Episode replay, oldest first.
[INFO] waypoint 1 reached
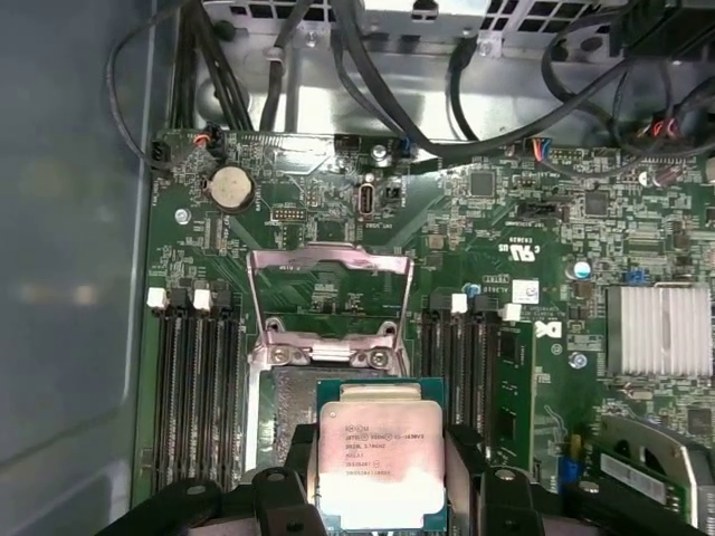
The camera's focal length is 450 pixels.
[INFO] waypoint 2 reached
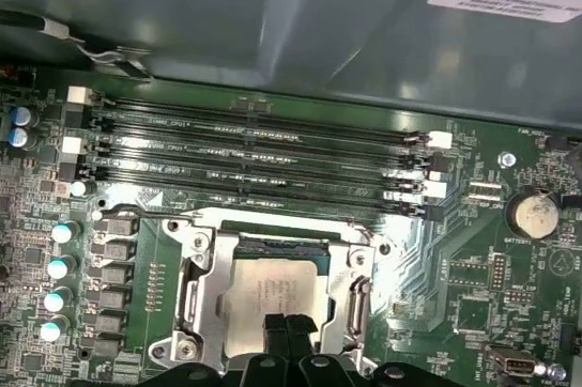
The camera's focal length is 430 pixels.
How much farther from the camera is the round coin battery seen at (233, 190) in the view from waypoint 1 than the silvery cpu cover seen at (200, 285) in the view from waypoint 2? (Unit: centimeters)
3.5
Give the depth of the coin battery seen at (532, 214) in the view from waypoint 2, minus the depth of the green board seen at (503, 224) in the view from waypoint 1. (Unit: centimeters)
-3.2
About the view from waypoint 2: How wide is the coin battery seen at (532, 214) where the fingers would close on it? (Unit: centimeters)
2.3
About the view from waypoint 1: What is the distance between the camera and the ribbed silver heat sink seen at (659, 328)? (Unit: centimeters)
20.6
